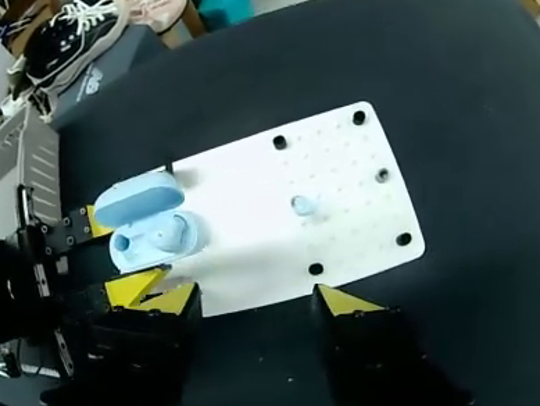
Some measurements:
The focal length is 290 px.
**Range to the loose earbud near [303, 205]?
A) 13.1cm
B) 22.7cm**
B

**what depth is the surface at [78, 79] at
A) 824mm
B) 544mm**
B

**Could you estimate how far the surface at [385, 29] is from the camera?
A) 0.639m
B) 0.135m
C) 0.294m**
C

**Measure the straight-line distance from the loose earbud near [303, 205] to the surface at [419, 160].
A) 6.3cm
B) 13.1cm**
B

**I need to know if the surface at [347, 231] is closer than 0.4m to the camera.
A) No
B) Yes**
B

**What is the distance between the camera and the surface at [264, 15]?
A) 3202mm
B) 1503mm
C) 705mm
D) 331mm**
D

